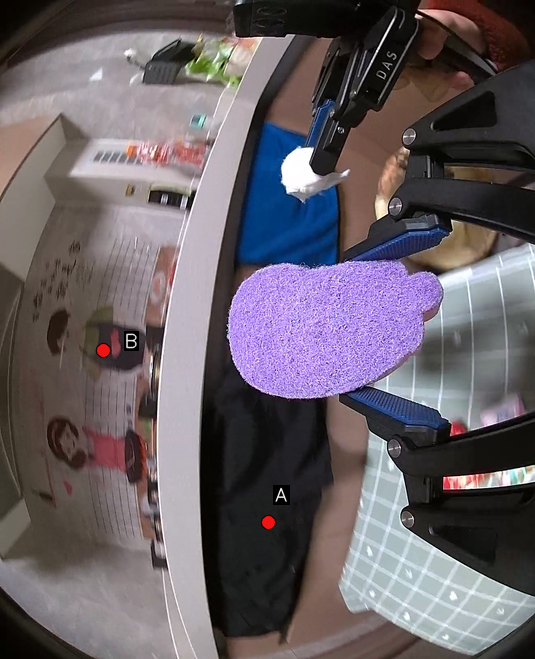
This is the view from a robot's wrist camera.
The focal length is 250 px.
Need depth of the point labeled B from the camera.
roughly 719 mm
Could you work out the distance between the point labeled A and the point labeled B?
roughly 759 mm
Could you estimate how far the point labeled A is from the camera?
roughly 283 mm
